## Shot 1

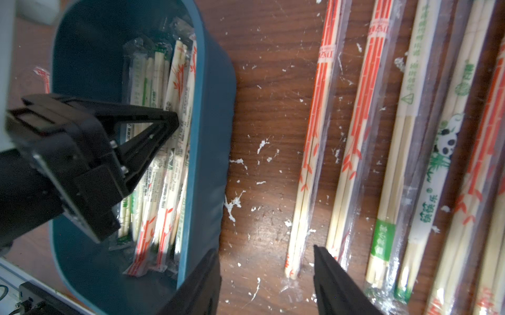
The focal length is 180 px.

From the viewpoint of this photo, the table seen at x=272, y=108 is 17.0 centimetres away.
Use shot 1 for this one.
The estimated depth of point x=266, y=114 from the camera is 17.2 centimetres.
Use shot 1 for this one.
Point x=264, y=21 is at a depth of 17.2 centimetres.
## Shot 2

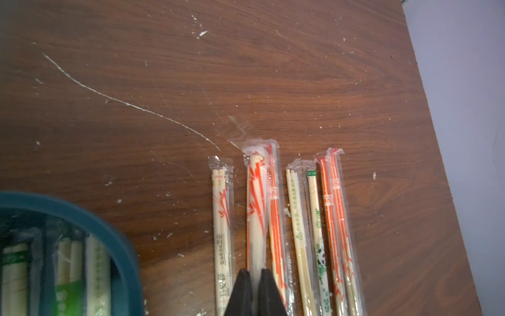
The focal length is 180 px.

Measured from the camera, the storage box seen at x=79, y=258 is 11.3 centimetres away.
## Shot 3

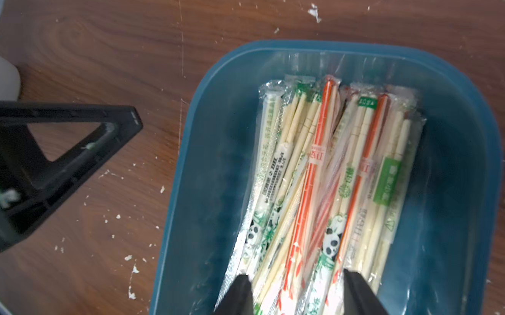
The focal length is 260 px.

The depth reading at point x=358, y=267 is 16.7 centimetres.
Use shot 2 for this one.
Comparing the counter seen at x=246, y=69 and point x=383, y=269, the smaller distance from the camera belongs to the counter seen at x=246, y=69.
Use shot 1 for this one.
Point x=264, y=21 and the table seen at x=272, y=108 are 8.1 centimetres apart.
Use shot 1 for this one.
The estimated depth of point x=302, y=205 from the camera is 15.7 centimetres.
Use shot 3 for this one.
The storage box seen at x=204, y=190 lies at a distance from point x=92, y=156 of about 7.1 centimetres.
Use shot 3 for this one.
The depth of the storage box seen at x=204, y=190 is 18.9 centimetres.
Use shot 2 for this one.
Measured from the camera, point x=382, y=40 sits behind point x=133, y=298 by 25.0 centimetres.
